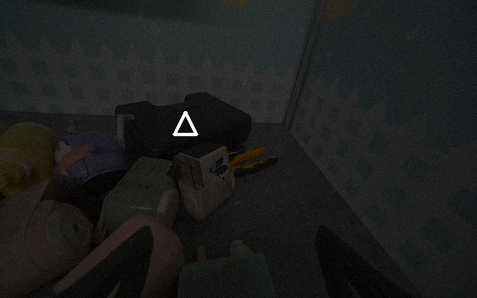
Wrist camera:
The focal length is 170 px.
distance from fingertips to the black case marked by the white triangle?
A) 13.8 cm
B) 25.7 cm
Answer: B)
